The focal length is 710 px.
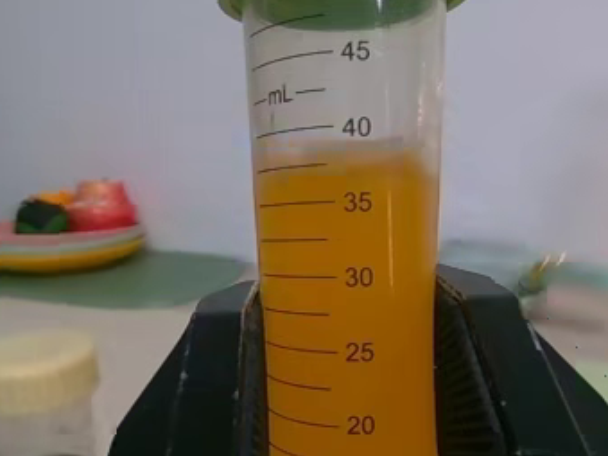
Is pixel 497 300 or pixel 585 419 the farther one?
pixel 497 300

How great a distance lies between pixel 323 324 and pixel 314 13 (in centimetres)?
3.7

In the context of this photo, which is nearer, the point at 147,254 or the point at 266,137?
the point at 266,137

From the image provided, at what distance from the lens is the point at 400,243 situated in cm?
9.0

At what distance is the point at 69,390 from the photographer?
17.2 centimetres

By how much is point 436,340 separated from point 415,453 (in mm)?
16

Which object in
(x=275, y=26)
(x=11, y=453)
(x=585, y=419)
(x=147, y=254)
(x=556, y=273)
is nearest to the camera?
(x=585, y=419)

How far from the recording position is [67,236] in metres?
0.721

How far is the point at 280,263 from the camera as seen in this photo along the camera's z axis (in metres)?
0.093

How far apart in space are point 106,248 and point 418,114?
69.0 centimetres

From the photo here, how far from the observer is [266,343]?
0.096 meters

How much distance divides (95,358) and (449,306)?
11.8cm

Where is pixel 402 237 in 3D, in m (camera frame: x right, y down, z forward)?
(0.012, 0.001, 0.090)

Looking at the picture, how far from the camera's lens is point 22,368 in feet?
0.550

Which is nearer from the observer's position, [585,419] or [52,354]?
[585,419]

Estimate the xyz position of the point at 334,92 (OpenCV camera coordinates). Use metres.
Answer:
(0.004, -0.016, 0.085)

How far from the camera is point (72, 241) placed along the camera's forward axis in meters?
0.723

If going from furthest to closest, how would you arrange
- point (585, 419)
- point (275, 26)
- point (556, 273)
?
1. point (556, 273)
2. point (275, 26)
3. point (585, 419)

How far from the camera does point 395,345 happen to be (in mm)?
91

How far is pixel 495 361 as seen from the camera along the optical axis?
7.5 cm

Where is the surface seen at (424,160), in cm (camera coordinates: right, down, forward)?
(1.5, -0.8, 9.1)
